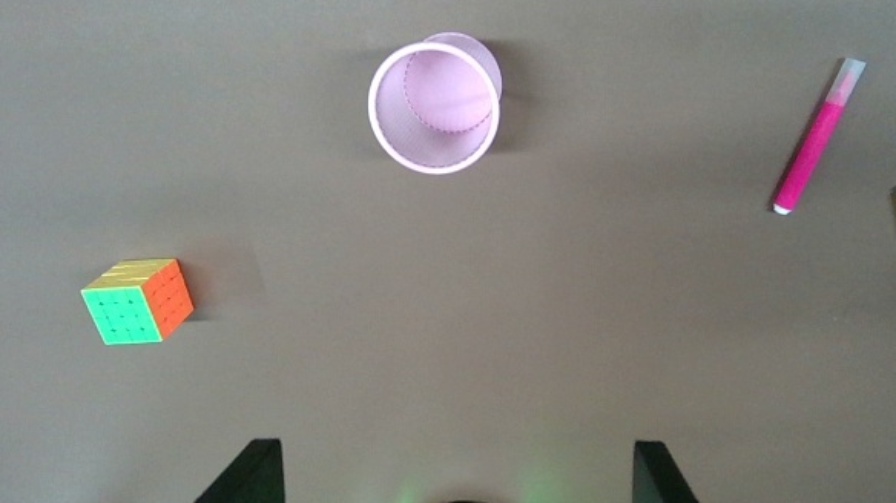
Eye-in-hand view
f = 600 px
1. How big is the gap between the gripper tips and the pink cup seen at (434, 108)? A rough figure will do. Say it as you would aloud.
thirty-eight centimetres
